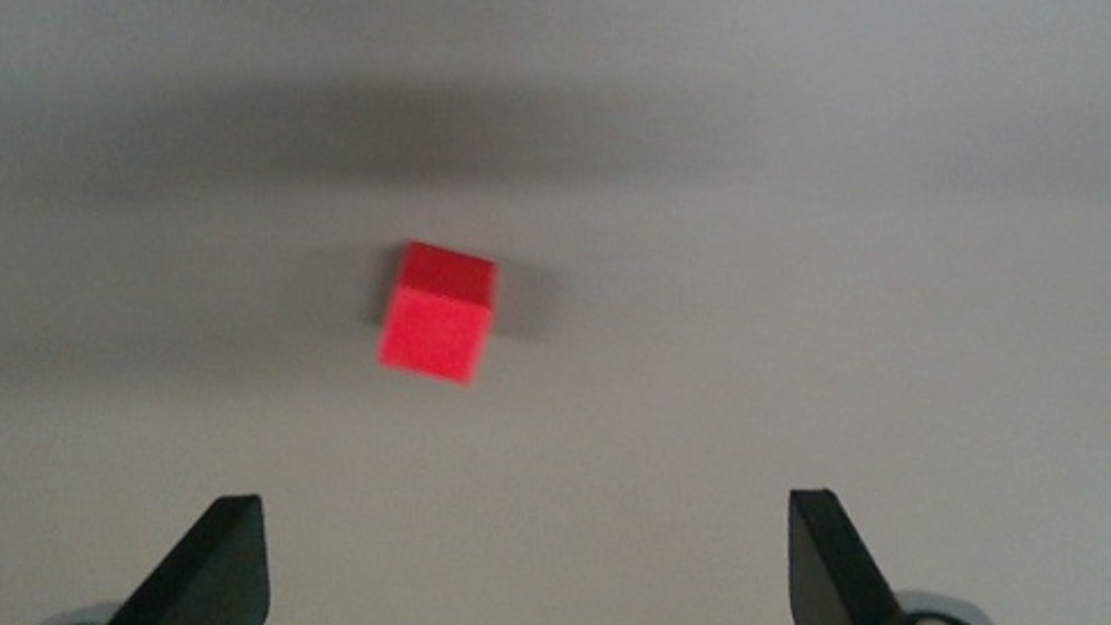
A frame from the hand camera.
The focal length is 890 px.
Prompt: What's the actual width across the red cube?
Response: The true width of the red cube is 3.6 centimeters.

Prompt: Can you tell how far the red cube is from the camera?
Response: From the lens, the red cube is about 31.6 centimeters away.

